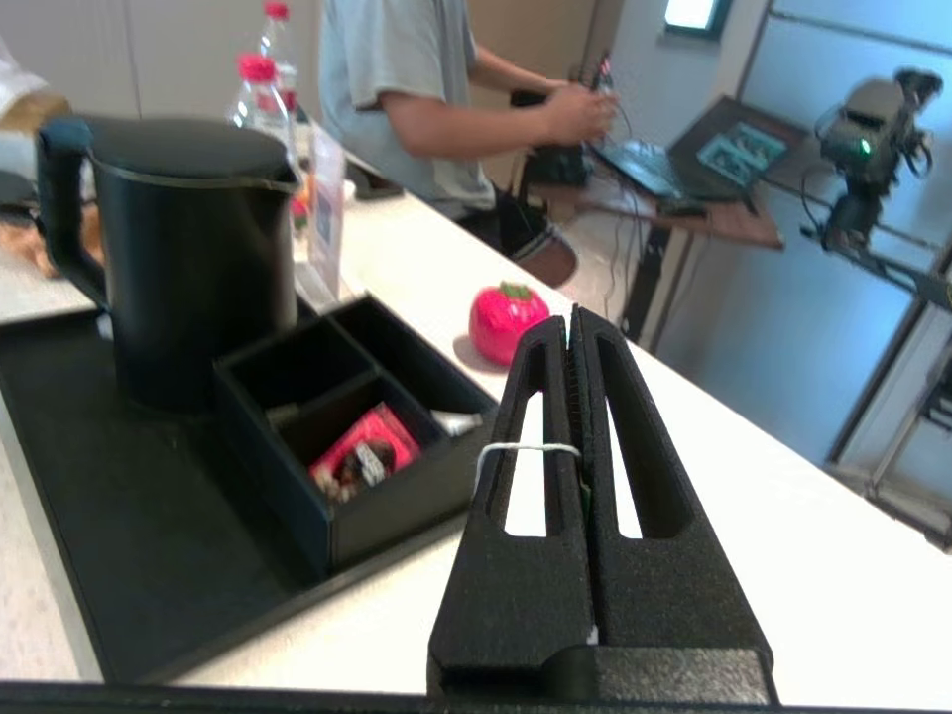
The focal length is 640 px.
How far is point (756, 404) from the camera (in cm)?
170.5
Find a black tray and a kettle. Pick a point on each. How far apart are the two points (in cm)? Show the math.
Black tray: pixel (128, 556), depth ≈ 36.4 cm
Kettle: pixel (178, 248), depth ≈ 40.0 cm
Offset in the image plane ≈ 18.5 cm
Depth offset = 40.0 − 36.4 = 3.6 cm
Straight-line distance = √(offset in the image plane² + depth offset²) = √(18.5² + 3.6²) = 18.8 cm
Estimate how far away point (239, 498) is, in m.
0.41
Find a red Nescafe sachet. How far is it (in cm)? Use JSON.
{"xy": [366, 459], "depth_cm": 39.5}
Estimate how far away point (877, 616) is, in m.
0.41
